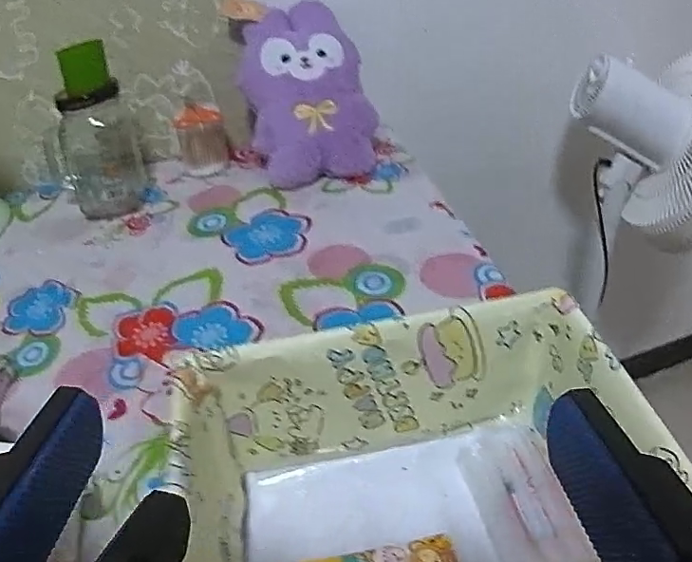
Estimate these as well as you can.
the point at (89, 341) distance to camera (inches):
17.0
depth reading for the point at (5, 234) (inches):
23.3
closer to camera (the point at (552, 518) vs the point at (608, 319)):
point at (552, 518)
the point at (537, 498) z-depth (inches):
10.6
